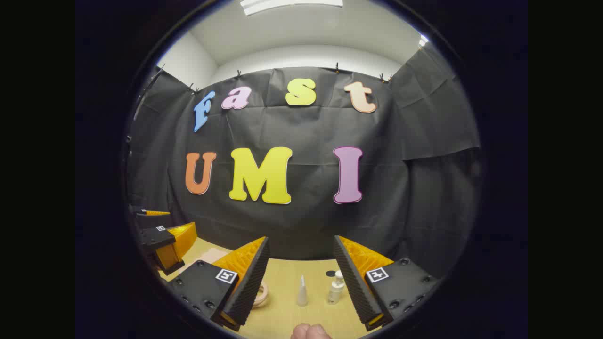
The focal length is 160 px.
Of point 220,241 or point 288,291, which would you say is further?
point 220,241

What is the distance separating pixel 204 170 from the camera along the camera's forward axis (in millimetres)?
866

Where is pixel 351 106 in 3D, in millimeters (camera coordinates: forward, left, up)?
(787, -317, 525)

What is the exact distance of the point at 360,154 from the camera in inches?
30.45

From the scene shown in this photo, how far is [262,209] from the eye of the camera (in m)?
0.816

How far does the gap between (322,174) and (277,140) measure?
0.323 meters

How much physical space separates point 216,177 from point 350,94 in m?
1.024

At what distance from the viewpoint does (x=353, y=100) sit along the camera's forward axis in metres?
0.784

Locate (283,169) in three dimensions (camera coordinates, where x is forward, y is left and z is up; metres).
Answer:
(0.806, 0.081, 0.086)

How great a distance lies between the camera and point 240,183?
2.698ft

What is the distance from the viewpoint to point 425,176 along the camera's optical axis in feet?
2.227

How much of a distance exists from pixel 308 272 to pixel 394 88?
148.6 centimetres

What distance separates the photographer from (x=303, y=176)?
798 millimetres

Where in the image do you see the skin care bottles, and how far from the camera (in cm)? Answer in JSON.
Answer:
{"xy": [335, 286], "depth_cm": 38.1}

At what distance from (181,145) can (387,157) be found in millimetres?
1444

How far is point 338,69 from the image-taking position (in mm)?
785
